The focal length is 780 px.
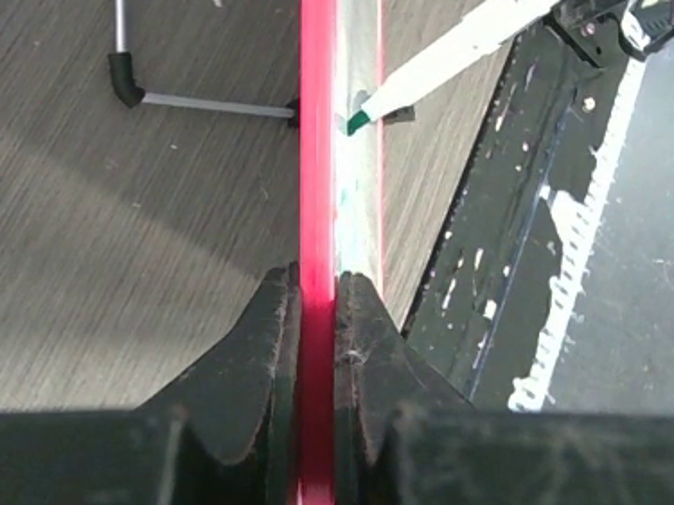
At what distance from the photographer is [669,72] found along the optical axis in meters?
0.633

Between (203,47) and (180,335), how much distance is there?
143 millimetres

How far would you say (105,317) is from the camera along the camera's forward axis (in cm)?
35.6

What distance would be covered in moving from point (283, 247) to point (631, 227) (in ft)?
1.027

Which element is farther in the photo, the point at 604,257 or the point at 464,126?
the point at 604,257

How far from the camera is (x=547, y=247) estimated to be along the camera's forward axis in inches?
21.12

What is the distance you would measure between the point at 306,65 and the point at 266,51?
0.956 ft

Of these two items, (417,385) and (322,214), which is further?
(322,214)

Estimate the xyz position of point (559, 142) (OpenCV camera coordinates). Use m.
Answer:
(0.158, -0.078, 0.548)

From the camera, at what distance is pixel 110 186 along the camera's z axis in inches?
14.06

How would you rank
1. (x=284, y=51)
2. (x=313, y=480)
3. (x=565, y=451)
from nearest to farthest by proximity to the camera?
(x=565, y=451) → (x=313, y=480) → (x=284, y=51)

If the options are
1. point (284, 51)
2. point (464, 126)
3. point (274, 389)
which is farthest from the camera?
point (464, 126)

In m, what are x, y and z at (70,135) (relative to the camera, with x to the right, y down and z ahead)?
(-0.121, -0.053, 0.347)

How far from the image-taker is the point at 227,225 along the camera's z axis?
39.3cm

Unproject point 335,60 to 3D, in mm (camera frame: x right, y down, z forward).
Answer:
(0, -33, 130)

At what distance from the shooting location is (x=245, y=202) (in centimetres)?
39.8

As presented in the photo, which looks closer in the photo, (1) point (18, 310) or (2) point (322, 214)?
(2) point (322, 214)

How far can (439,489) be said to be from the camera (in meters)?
0.033

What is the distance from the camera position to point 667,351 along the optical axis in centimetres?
61.8

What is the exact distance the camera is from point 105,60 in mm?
356

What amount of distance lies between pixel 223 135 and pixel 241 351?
302mm

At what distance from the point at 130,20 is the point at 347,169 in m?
0.253

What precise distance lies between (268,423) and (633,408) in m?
0.568
